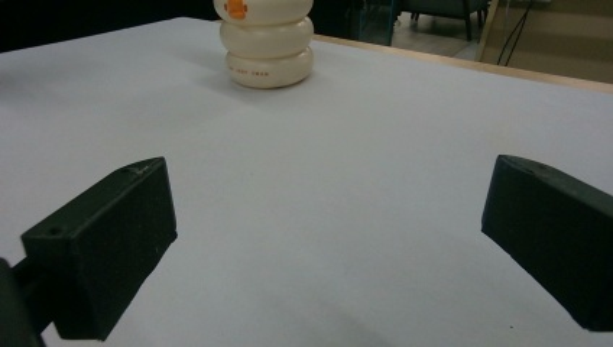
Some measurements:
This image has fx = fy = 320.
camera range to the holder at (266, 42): 31.2 centimetres
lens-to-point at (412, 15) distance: 375.0 centimetres
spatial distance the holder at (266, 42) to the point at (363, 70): 13.5 centimetres
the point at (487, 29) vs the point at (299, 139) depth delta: 105.9 centimetres
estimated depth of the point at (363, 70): 38.9 centimetres
